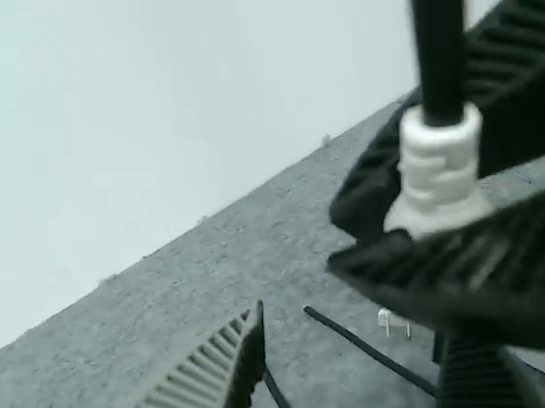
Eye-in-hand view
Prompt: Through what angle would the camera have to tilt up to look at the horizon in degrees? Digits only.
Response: 26

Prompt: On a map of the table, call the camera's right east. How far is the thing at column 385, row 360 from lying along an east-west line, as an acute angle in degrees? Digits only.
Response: 55

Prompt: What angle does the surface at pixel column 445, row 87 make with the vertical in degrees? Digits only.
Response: 29

